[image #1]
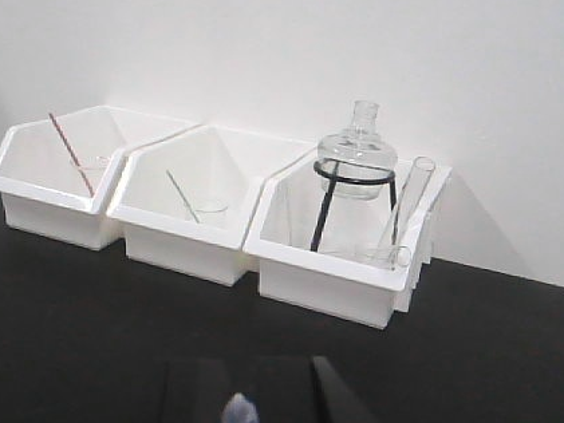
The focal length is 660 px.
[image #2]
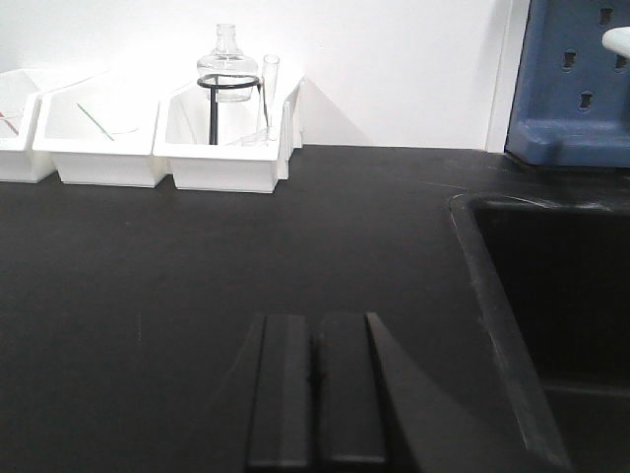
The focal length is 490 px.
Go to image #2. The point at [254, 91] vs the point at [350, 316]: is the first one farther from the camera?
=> yep
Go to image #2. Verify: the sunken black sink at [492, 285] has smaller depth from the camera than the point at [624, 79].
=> yep
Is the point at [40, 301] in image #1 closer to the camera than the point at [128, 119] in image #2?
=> yep
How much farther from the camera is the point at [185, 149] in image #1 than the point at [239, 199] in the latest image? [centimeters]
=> 18.3 cm
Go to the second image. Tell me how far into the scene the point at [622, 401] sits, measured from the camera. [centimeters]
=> 65.7 cm
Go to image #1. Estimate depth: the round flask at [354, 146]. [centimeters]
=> 65.4 cm
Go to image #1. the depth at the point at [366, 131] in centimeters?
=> 66.1 cm
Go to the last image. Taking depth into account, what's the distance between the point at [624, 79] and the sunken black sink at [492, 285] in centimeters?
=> 44.9 cm
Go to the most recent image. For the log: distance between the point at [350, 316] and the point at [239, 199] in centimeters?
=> 51.6 cm
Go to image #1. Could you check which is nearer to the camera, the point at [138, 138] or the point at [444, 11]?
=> the point at [444, 11]
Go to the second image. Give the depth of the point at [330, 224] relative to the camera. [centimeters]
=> 55.7 cm
